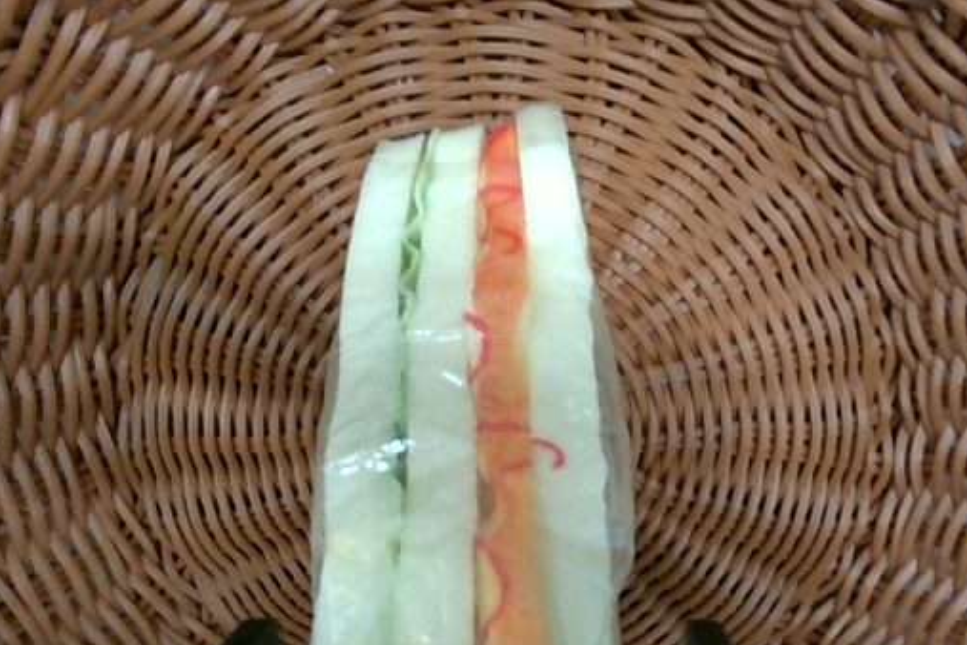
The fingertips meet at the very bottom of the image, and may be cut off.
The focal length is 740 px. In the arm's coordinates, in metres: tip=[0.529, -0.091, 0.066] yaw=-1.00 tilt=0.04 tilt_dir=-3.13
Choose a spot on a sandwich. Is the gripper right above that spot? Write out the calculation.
Sandwich: at (468, 485)
Going straight down, the gripper lands at: (503, 545)
Error right in the image ≈ 0.001 m
Error up in the image ≈ 0.046 m
Image right, in the arm's axes = (cos(yaw), sin(yaw)) = (cos(-1.00), sin(-1.00)) = (0.540, -0.841)
Image up, in the arm's axes = (-sin(yaw), cos(yaw)) = (0.841, 0.540)
Move = error right × image right + error up × image up = 0.001 × (0.540, -0.841) + 0.046 × (0.841, 0.540) = (0.039, 0.024) m
Goal = tip + move = (0.529, -0.091) + (0.039, 0.024) = (0.568, -0.067) m
Distance to move = √(0.039² + 0.024²) = 0.046 m
Lined up (within 0.02 m)? 0.046 ≥ 0.02, so no
